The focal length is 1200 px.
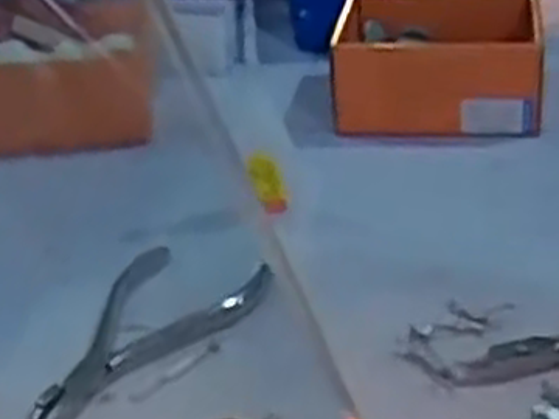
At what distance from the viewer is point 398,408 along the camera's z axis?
432 mm

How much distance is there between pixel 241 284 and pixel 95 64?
0.205 meters

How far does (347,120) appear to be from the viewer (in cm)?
71.1

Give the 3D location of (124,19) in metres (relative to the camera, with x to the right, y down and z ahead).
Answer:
(-0.096, -0.118, 0.761)

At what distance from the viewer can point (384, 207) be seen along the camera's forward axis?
603mm

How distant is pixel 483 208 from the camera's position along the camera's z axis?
0.596m

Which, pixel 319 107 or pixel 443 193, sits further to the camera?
pixel 319 107

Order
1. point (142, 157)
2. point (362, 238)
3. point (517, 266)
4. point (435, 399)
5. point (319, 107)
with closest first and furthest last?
point (435, 399) → point (517, 266) → point (362, 238) → point (142, 157) → point (319, 107)

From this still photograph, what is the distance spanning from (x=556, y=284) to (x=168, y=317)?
0.163 metres

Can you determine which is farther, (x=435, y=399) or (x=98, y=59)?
(x=98, y=59)

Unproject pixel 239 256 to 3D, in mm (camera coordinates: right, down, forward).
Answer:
(-17, 21, 538)

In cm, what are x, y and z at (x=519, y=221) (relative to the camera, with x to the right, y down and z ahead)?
(11.5, 0.6, 56.8)

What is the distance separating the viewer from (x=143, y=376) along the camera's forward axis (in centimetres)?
45.3

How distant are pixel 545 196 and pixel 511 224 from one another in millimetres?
41

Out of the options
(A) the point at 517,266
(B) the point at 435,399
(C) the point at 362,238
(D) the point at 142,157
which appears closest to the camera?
(B) the point at 435,399

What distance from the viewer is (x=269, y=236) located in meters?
0.562

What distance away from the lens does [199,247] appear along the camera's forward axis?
558 mm

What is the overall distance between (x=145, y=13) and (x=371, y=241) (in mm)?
284

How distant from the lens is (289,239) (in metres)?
0.564

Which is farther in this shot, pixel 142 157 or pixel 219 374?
pixel 142 157

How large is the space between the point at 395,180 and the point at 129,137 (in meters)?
0.151

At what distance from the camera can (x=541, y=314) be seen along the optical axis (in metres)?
0.475

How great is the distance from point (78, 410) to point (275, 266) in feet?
0.412
